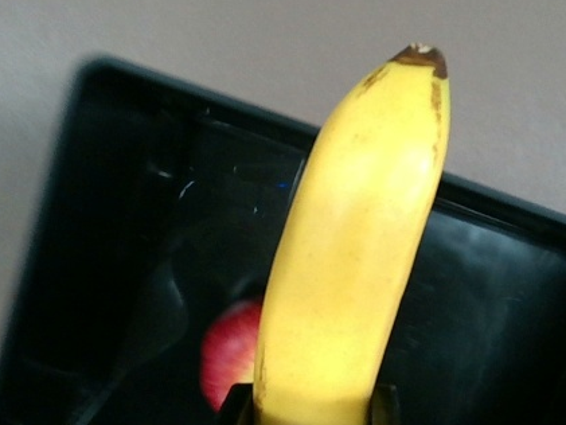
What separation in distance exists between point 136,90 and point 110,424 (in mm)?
213

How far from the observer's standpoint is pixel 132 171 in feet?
0.981

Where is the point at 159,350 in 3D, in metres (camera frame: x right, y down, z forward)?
(-0.077, 0.087, 0.334)

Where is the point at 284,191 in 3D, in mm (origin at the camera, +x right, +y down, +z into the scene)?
(2, -13, 322)

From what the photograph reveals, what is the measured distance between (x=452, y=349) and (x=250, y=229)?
15.2cm

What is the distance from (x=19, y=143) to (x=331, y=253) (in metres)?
0.265

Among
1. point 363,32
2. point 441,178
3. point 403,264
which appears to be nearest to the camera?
point 403,264

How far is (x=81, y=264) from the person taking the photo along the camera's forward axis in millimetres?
272

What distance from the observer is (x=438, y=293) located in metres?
0.325

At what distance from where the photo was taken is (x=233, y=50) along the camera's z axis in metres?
0.317

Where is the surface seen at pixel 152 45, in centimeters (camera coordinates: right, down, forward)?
(-7.5, -9.7, 31.9)

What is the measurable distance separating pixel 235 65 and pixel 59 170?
5.19 inches

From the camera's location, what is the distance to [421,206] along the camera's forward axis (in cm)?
12.3

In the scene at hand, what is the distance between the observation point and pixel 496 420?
331 millimetres

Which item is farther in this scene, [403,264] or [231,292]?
[231,292]

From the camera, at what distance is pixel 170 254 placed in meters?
0.329

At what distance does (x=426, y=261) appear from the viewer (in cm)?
32.3

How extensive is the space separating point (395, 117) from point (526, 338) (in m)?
0.264

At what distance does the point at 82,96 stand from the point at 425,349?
0.244 meters

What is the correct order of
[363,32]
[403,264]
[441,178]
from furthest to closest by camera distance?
[363,32]
[441,178]
[403,264]

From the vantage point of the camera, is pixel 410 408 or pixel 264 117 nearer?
pixel 264 117

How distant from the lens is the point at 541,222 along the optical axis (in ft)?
0.815
